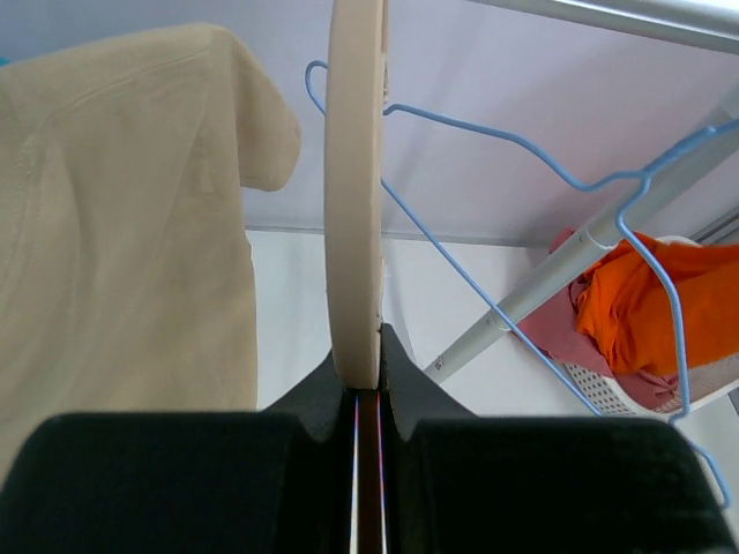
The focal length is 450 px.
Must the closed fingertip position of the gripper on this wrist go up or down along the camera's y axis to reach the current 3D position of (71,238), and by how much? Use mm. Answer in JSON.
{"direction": "up", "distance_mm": 38}

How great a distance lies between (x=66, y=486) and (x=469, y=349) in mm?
395

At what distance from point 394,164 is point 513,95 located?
162mm

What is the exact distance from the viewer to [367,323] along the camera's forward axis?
0.076m

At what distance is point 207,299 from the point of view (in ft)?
1.282

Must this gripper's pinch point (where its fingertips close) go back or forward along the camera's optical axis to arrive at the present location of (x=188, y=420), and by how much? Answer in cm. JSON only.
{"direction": "back", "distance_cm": 11.5}

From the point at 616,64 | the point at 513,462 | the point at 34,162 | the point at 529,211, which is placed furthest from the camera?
the point at 529,211

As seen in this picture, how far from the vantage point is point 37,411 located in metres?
0.239

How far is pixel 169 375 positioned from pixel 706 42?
43.2 cm

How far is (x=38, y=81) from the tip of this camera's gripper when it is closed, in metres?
0.167

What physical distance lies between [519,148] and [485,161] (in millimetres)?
44

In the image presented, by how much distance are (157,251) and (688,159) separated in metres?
0.330

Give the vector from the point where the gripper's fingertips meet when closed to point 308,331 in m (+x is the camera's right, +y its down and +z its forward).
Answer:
(-0.083, 0.049, 0.442)

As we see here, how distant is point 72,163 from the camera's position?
0.201m

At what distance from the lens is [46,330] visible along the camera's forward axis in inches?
8.37

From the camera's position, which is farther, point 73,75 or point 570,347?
point 570,347

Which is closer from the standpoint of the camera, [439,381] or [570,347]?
[439,381]

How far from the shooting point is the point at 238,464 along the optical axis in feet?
0.105

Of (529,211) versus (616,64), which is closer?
(616,64)

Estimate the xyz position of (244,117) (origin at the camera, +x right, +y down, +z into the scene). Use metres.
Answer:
(-0.098, -0.124, 0.342)

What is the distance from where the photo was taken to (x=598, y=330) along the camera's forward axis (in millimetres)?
579

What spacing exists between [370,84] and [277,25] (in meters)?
0.404

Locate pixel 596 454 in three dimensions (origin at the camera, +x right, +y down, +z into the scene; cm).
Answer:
(1.6, 1.3, 3.2)

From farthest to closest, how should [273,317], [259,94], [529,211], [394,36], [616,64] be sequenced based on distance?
[529,211], [273,317], [616,64], [394,36], [259,94]

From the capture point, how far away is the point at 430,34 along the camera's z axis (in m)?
0.428

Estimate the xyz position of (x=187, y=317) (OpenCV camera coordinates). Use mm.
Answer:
(-162, 33, 393)

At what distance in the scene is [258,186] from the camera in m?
0.428
